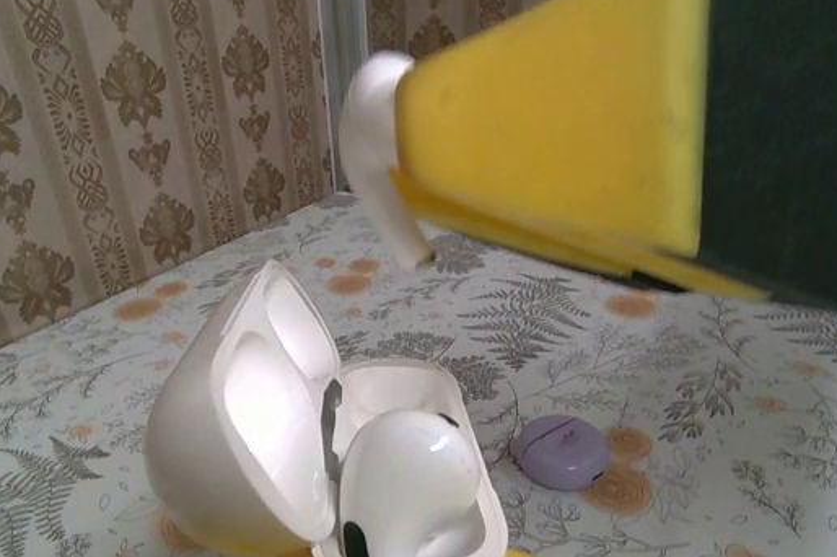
distance from camera to the charging case (inches):
2.3
d(the round purple disc at (560, 451), the charging case at (243, 456)) (inches):
11.8
depth of the earbud (inches):
2.5
breadth of the round purple disc (inches):
1.9
